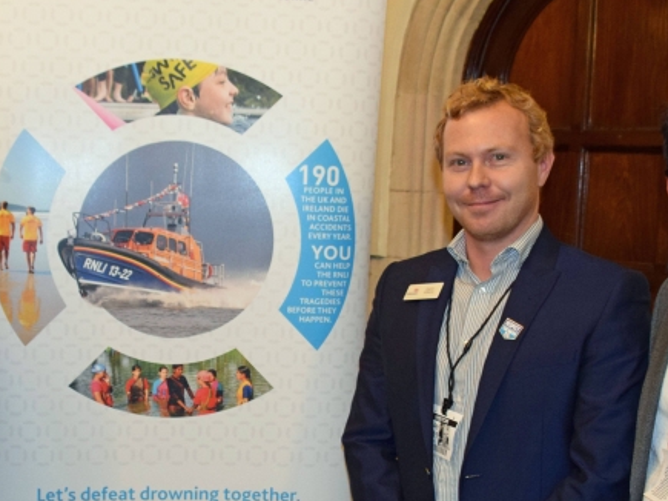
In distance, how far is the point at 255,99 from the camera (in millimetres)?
2152

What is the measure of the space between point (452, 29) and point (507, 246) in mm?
1701

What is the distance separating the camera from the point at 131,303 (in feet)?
6.92

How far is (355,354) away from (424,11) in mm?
1615

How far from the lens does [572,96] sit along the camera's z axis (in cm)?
342

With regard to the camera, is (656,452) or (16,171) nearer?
(656,452)

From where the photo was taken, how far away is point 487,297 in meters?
1.91

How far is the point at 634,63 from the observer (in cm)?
329

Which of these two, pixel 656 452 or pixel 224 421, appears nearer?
pixel 656 452

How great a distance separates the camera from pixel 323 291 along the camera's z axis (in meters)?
2.17

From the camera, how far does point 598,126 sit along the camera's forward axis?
3371mm

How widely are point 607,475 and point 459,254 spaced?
1.62 ft

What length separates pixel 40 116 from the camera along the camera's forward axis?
6.88 feet

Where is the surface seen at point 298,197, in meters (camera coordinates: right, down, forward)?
(-0.07, -0.11, 2.17)

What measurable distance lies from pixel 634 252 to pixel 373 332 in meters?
1.53

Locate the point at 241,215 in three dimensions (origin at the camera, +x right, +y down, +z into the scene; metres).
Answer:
(-0.19, -0.07, 2.15)

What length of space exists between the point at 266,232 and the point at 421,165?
146cm

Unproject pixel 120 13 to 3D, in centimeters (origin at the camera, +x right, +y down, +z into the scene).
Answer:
(-43, -47, 211)

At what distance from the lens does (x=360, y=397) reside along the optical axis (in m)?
2.04

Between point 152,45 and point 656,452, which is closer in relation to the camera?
point 656,452

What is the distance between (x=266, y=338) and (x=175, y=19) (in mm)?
670
